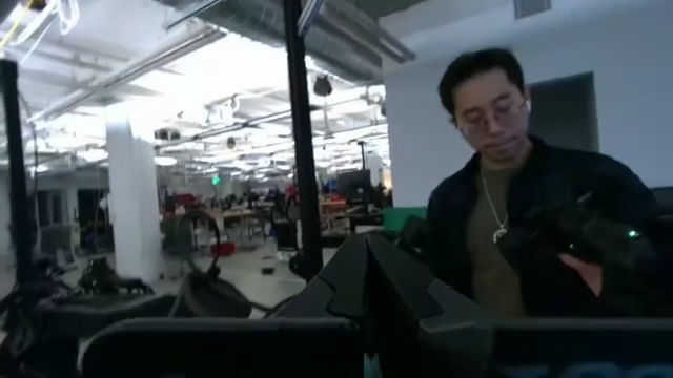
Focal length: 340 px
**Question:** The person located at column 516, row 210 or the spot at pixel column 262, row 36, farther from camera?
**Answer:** the spot at pixel column 262, row 36

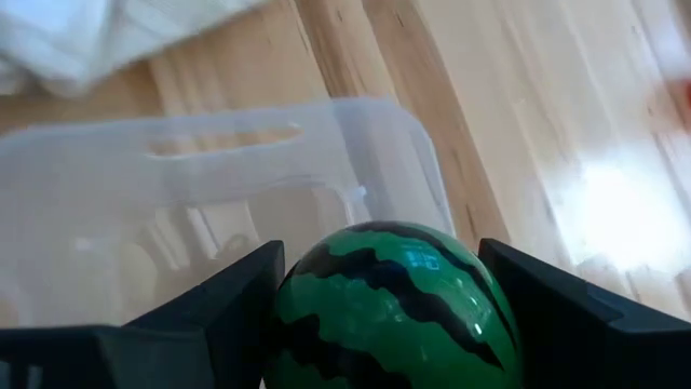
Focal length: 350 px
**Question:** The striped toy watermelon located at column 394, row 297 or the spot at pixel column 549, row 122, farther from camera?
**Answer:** the spot at pixel column 549, row 122

